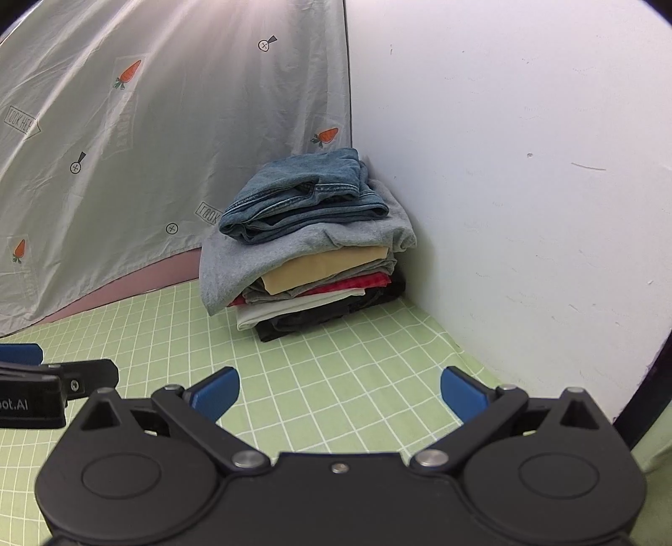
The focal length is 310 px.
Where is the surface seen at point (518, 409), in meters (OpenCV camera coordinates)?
(0.047, 0.032, 0.071)

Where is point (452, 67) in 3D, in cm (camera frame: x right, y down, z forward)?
(13.4, -27.6, 29.8)

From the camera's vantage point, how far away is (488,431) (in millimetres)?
63

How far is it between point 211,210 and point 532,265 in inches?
25.71

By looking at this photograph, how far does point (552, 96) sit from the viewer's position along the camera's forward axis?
0.660 feet

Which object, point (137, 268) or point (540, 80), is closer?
point (540, 80)

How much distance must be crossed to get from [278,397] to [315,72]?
2.001ft

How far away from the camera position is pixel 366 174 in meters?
0.530

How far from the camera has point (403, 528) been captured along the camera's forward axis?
3.8 cm

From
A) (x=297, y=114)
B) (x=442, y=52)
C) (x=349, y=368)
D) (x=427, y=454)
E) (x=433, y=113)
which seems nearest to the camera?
(x=427, y=454)

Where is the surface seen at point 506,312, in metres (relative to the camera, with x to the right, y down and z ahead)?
(0.208, 0.027, 0.362)

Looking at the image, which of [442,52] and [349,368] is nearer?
[442,52]

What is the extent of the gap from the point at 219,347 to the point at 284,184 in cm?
28.3

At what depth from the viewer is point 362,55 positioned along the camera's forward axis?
45.5 centimetres

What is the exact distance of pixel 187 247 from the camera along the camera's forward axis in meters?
0.679

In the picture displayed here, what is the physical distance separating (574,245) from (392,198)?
309mm

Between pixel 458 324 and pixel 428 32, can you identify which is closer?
pixel 428 32

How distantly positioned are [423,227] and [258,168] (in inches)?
16.12

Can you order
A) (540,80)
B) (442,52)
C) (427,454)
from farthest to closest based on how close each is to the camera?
(442,52)
(540,80)
(427,454)

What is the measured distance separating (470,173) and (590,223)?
169 millimetres

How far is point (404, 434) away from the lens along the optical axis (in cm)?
34.9

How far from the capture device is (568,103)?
190 mm

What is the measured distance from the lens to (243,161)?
2.086 ft
